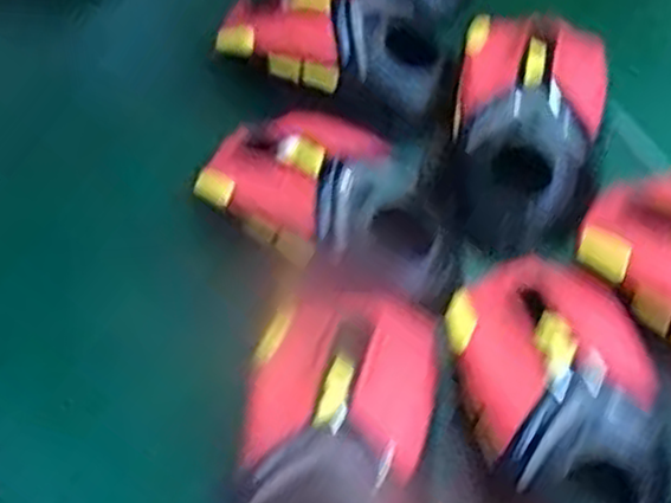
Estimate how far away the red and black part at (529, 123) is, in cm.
39.0
